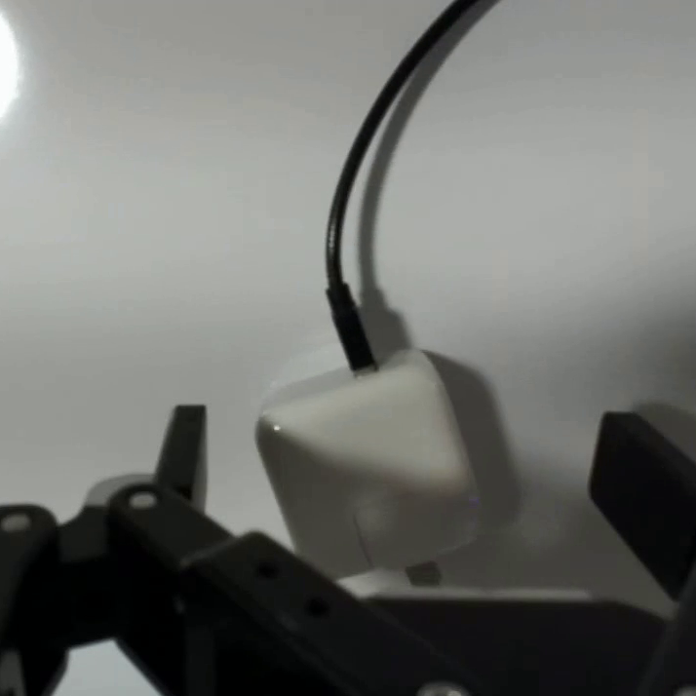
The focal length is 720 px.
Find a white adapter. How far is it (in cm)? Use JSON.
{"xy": [358, 432], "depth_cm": 16.5}
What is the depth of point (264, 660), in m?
0.08
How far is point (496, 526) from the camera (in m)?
0.19
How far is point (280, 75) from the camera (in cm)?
17.4
